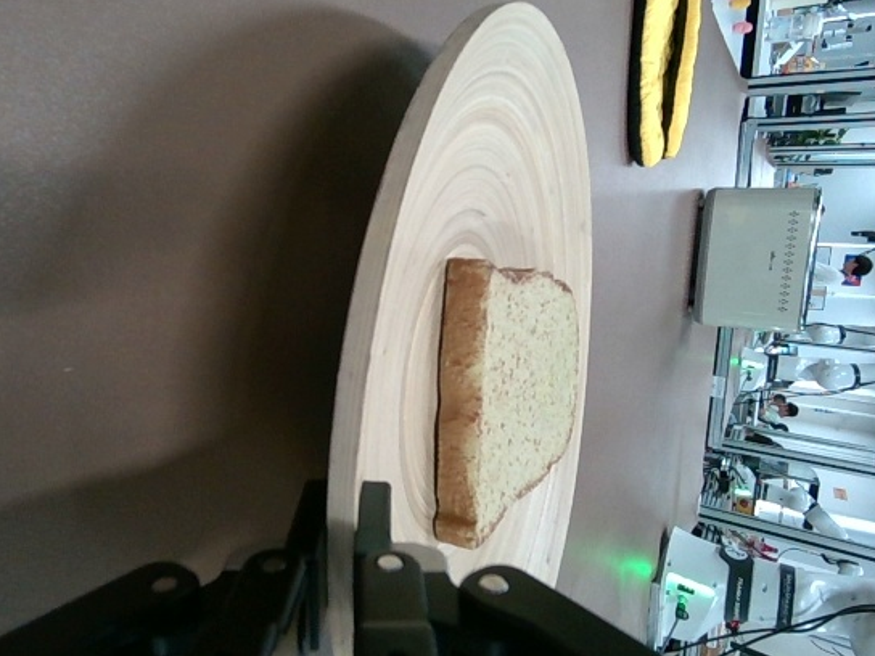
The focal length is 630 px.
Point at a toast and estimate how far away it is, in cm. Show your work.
Pixel: (518, 394)
Endpoints: (501, 521), (512, 269)
Apparent size = √((512 − 501)² + (521 − 269)²) = 252 px
Actual size ≈ 10.8 cm
Depth = focal length × actual size / apparent size = 630 × 10.8 / 252 = 27.0 cm
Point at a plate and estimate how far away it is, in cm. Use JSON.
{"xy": [494, 155], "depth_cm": 25.6}
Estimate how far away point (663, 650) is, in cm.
117.6
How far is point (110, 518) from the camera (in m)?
0.162
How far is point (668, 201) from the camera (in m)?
0.826
